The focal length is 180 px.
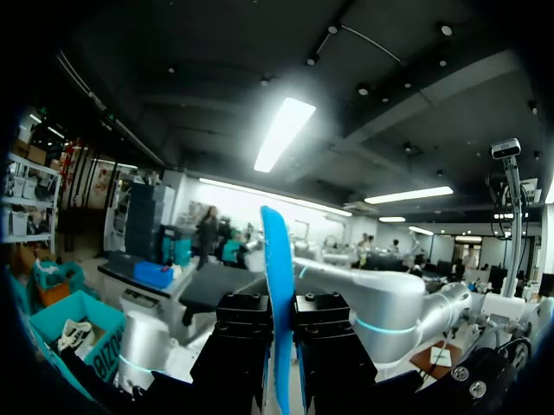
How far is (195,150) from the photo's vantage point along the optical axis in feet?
16.138

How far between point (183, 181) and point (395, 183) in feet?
20.629

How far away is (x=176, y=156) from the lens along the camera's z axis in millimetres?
4917

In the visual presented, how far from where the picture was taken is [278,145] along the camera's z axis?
7.620 feet

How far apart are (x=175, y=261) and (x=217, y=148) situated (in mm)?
3673

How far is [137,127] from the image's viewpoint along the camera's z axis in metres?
2.617

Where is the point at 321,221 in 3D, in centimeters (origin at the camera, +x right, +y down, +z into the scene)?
(127.2, 29.0, 585.2)

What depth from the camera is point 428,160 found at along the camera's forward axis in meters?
2.649

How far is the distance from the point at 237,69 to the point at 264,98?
670mm

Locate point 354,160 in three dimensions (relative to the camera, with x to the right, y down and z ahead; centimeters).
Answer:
(153.7, -112.0, 358.5)

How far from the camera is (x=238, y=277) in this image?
1.984 metres

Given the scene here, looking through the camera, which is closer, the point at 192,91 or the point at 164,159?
the point at 192,91

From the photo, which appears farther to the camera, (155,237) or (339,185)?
(339,185)

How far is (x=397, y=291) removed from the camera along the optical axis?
20.6cm

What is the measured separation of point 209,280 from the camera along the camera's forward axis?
62.85 inches

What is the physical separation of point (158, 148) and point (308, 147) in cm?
385.4

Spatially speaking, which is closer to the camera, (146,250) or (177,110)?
(146,250)
